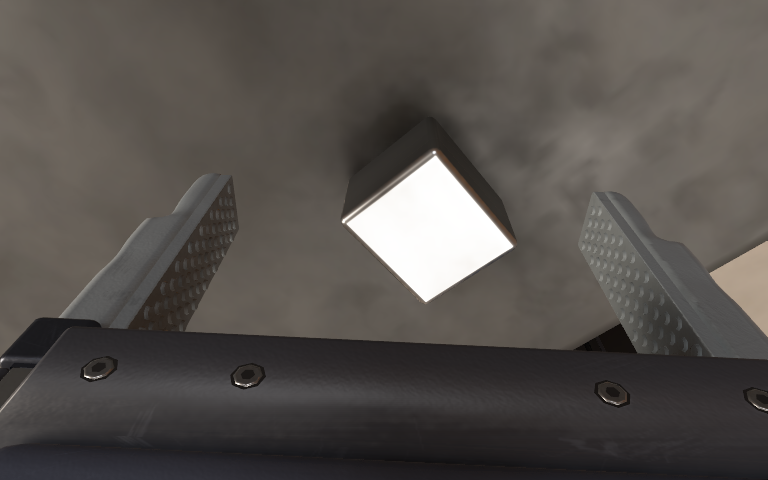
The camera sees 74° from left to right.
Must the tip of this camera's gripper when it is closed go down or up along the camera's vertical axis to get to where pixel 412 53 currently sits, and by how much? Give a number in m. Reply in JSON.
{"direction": "up", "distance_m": 0.060}

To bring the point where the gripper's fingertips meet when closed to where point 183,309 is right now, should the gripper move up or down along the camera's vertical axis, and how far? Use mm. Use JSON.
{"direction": "down", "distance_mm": 26}

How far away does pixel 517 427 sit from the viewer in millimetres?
65

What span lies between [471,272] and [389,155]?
5.5cm

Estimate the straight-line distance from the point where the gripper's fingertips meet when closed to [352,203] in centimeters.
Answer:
3.3

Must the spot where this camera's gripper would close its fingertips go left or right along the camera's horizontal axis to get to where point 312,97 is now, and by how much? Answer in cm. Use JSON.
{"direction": "left", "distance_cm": 3.6}

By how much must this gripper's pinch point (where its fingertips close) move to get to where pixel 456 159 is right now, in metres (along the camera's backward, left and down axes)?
(-0.023, -0.018, -0.020)

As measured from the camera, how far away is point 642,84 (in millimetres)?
194

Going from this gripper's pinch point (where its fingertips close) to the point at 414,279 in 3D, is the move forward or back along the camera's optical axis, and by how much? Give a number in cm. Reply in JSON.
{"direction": "forward", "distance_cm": 3.5}

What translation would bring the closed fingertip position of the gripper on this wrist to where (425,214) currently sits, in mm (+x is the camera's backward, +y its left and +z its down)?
(-20, -7, 0)

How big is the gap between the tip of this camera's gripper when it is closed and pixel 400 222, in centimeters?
2.2

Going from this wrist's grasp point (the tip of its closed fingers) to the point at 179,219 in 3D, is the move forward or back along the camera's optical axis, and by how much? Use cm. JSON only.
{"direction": "back", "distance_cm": 3.2}

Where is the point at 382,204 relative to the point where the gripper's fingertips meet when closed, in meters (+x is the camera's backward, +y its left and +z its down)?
(-0.018, 0.009, -0.003)

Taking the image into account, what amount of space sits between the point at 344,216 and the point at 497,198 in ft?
0.22

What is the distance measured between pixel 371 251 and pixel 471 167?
0.173ft

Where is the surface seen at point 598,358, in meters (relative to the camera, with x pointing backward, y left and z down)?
(-0.076, -0.032, 0.018)

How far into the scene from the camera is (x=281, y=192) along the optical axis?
8.77 inches

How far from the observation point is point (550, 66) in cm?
19.2

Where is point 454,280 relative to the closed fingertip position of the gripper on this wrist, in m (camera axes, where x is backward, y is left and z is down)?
(-0.035, -0.019, 0.025)

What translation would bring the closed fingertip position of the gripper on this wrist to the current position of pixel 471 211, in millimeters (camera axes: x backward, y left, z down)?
(-19, -23, -1)
